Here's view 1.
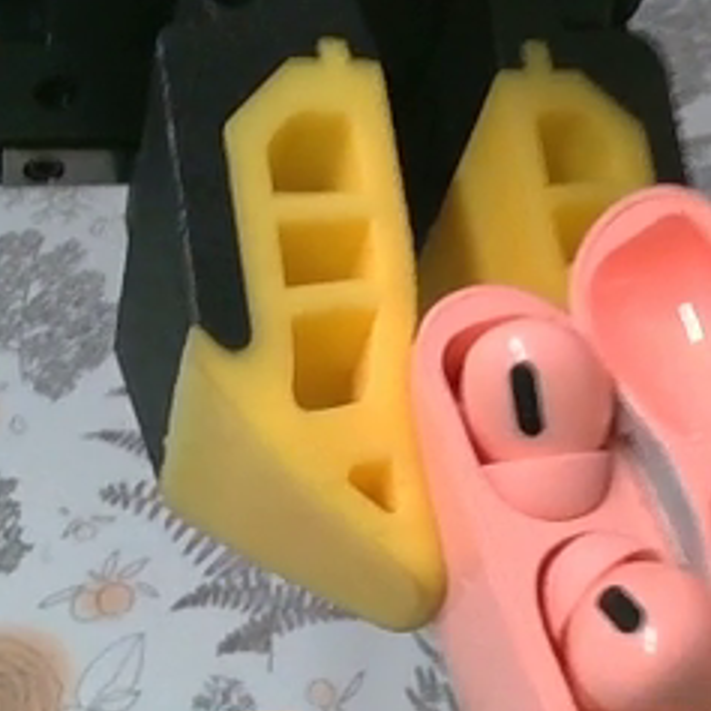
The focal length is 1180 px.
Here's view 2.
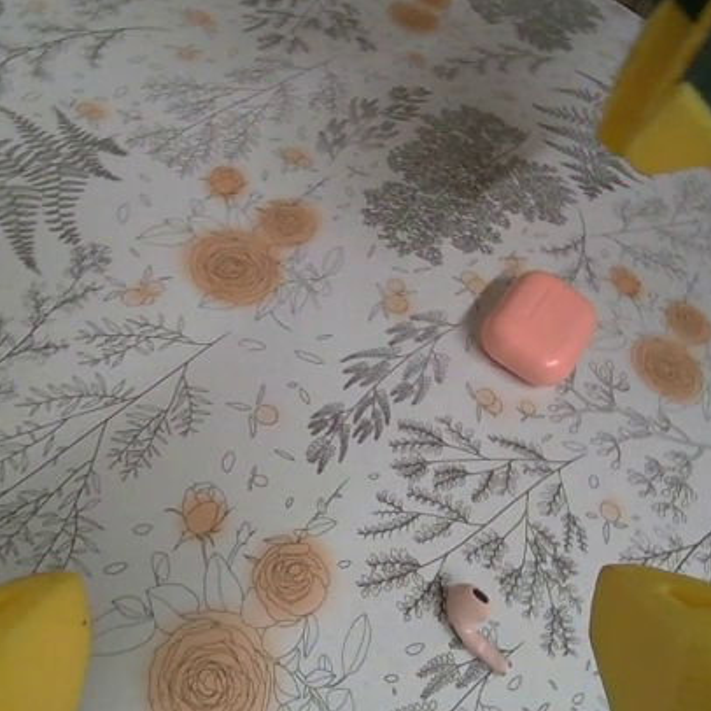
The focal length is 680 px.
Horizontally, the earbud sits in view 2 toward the right.
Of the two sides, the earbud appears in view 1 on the right.
